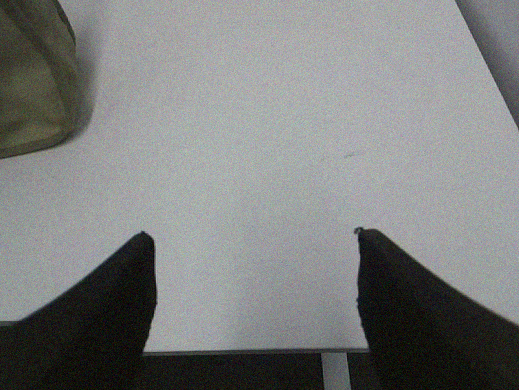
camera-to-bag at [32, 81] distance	37.9 cm.
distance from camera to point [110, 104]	44.6 cm.
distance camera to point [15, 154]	41.0 cm.
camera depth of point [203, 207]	37.1 cm.
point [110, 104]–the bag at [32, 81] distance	8.2 cm.
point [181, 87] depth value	46.1 cm.
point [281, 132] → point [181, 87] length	13.3 cm.
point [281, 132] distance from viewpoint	42.0 cm.
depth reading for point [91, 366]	7.6 cm.
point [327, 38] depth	50.6 cm.
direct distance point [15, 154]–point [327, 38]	38.0 cm.
